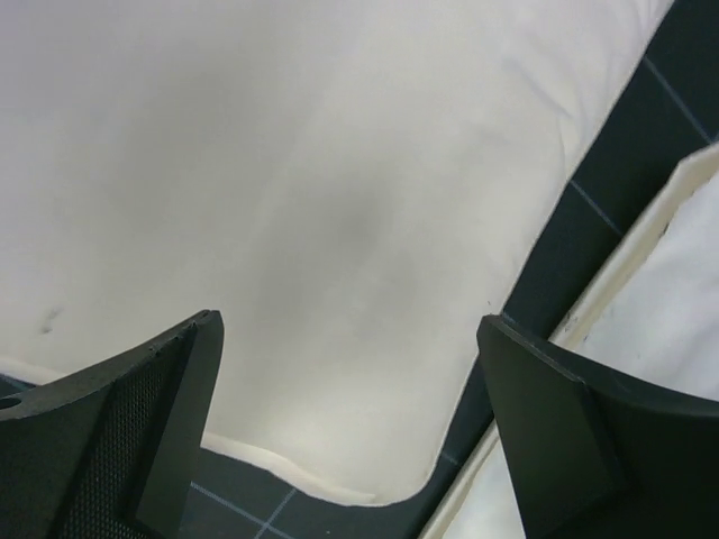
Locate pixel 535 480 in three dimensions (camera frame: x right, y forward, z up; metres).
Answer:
(0.042, 0.105, -0.050)

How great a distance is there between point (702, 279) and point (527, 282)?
0.166 meters

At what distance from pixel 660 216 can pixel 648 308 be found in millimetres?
74

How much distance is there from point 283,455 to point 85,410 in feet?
0.510

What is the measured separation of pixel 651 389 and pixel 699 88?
0.374 metres

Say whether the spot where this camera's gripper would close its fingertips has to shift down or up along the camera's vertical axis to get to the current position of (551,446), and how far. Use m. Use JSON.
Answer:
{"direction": "down", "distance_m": 0.020}

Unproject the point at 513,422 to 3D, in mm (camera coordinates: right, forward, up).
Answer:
(41, 118, -41)

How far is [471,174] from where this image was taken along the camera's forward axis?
22.8 centimetres

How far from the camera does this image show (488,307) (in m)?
0.237

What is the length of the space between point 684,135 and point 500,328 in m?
0.329

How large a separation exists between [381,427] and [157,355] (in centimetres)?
15.2

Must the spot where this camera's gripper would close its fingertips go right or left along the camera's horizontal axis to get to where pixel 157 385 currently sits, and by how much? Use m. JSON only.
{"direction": "left", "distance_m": 0.043}

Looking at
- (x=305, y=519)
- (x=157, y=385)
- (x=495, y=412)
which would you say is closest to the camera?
(x=157, y=385)

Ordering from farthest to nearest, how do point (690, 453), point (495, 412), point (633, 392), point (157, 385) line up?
point (495, 412)
point (157, 385)
point (633, 392)
point (690, 453)

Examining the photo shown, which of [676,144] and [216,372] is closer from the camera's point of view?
[216,372]

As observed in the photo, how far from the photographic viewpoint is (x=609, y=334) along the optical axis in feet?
1.141

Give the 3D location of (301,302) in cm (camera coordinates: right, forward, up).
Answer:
(-2.9, 21.9, -1.5)

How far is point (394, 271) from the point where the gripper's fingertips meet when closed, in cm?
8.2

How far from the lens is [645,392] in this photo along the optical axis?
0.081 metres

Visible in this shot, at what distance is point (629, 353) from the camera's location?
1.164 ft

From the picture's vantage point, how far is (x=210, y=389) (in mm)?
138

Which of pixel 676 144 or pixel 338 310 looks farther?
pixel 676 144

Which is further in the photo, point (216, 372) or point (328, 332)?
point (328, 332)

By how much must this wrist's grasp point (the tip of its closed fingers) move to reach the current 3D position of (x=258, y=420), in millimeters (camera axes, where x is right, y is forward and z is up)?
(-46, 63, -53)

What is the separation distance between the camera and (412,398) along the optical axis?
0.233 m

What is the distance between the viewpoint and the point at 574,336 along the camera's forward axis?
13.33 inches

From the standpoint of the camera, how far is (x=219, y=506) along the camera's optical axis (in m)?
0.287
